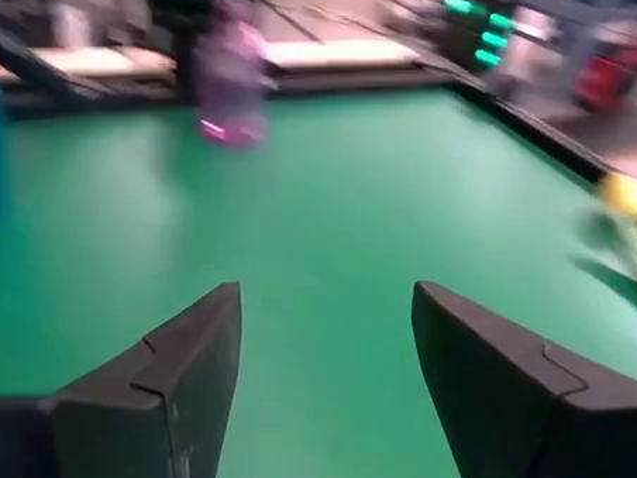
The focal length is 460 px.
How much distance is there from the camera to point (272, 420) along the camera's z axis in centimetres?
24.5

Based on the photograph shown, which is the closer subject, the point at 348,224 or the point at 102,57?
the point at 348,224

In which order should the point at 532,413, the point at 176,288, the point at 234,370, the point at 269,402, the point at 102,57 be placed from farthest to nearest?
the point at 102,57, the point at 176,288, the point at 269,402, the point at 234,370, the point at 532,413

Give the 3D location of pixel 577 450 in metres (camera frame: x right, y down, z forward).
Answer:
(0.032, 0.026, 0.059)

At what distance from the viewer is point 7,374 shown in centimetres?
23.6

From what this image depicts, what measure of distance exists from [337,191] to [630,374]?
9.93 inches

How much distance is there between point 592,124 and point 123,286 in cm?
315.3

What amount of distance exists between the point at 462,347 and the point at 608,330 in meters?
0.318

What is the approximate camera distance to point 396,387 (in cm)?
27.6

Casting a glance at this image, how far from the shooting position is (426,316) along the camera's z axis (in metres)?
0.101

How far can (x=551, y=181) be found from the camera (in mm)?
501

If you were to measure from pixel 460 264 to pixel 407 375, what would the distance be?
4.87 inches

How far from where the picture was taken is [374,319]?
1.025ft

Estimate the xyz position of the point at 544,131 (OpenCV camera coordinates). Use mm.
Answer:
(264, -126, 554)

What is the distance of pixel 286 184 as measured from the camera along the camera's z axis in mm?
417

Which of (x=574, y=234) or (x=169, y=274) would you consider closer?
(x=169, y=274)

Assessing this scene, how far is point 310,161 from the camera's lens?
1.491ft

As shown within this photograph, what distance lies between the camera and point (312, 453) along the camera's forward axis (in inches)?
9.32

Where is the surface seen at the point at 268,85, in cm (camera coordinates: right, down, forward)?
(-6.1, -18.5, 54.3)

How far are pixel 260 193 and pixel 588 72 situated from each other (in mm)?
3274

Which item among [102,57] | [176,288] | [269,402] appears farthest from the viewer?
[102,57]

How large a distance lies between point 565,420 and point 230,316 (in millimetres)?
56

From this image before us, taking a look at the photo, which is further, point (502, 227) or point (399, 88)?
point (399, 88)
